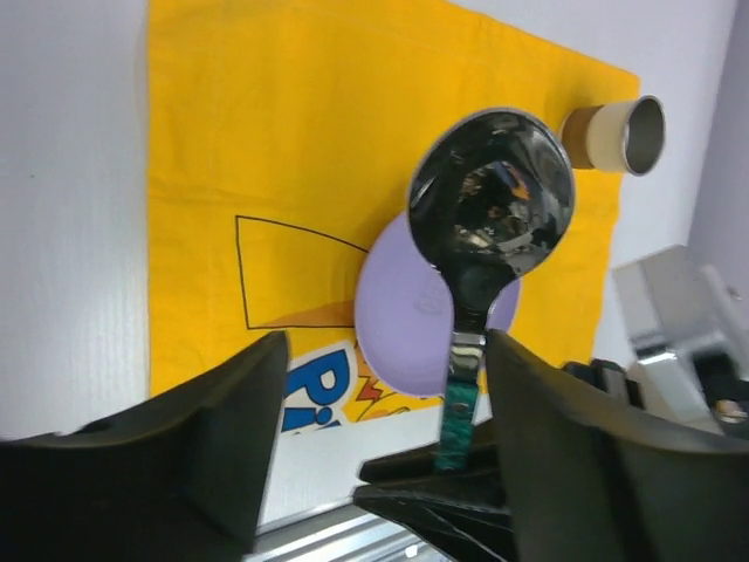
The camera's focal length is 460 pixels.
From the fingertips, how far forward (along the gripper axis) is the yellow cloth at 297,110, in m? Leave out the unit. 0.241
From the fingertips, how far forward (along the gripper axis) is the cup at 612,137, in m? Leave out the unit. 0.320
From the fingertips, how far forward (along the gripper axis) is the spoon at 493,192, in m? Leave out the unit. 0.057
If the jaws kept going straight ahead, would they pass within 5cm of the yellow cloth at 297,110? no
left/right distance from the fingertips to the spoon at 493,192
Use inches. 1.6 right
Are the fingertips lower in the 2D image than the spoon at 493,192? yes
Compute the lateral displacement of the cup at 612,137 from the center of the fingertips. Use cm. 22.6 right
